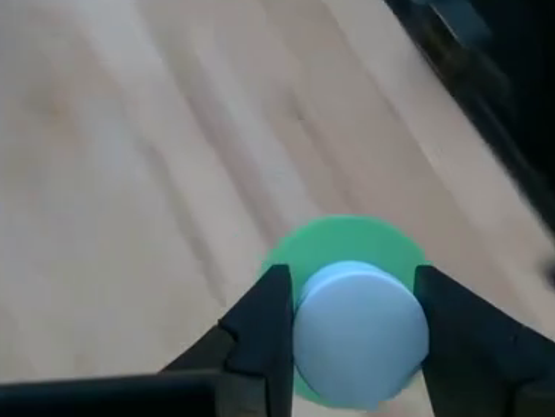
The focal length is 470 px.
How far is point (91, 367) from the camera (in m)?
0.324
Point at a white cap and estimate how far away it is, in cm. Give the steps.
Position in the image: (361, 327)
Opposite edges: (360, 262), (360, 407)
Apparent span = 407 − 262 = 145 px
Physical span ≈ 2.9 cm
Depth = focal length × physical span / apparent span = 470 × 2.9 / 145 = 9.4 cm
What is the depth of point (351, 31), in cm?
39.2
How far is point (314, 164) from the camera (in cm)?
36.2
